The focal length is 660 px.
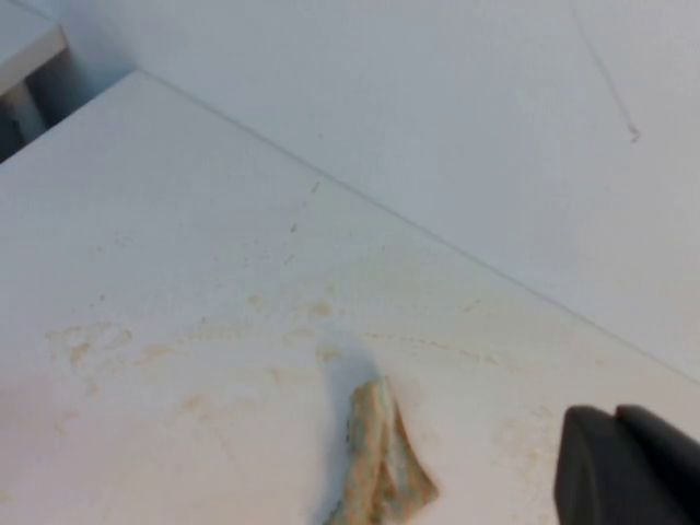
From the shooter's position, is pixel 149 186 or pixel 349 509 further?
pixel 149 186

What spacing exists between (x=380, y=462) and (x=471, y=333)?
146 millimetres

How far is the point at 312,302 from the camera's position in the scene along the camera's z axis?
0.587m

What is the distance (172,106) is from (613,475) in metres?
0.705

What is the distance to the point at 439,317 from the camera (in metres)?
0.580

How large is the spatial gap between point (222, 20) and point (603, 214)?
379 mm

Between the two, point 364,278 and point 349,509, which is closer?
point 349,509

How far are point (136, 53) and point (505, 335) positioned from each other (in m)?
0.510

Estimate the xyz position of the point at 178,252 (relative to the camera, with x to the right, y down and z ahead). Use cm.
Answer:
(-15.1, -1.7, 61.6)

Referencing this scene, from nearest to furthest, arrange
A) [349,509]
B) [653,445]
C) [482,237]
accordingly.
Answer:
[653,445]
[349,509]
[482,237]

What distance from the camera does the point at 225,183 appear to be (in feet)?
2.183

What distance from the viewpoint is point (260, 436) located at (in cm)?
51.7

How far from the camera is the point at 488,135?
515 millimetres

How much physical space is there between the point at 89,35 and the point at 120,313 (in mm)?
391

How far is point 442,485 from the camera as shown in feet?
1.635

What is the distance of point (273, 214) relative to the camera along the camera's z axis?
2.110 feet

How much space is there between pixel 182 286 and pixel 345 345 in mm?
158

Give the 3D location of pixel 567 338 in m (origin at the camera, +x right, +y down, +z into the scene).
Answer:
(0.194, 0.059, 0.570)

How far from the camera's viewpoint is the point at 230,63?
65.5 centimetres

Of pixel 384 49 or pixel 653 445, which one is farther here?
pixel 384 49

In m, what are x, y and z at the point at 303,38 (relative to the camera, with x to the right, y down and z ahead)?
(-0.032, -0.198, 0.568)

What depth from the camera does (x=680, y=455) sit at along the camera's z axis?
9.4cm

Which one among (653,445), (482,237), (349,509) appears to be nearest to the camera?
(653,445)
